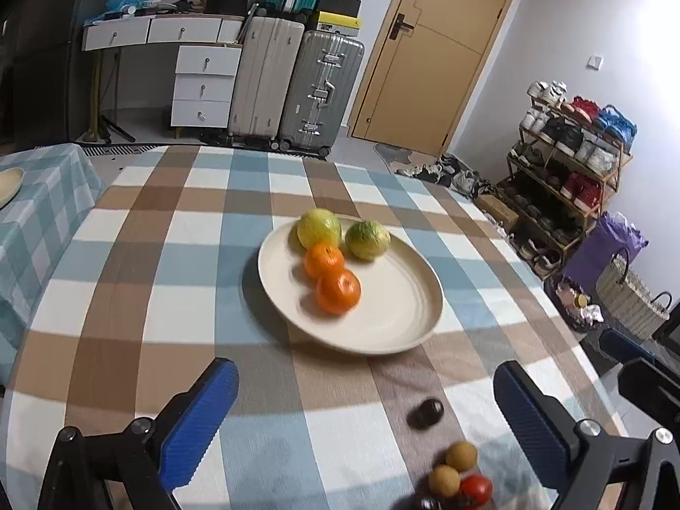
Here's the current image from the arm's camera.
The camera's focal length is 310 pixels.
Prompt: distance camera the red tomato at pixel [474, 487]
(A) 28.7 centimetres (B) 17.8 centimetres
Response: B

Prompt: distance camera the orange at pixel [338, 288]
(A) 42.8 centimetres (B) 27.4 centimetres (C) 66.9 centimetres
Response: B

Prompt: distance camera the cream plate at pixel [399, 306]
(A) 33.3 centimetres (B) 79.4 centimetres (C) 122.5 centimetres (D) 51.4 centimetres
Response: A

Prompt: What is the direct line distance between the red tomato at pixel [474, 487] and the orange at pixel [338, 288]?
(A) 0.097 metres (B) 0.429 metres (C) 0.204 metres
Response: C

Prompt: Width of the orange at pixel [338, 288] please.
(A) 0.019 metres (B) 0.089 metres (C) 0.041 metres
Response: C

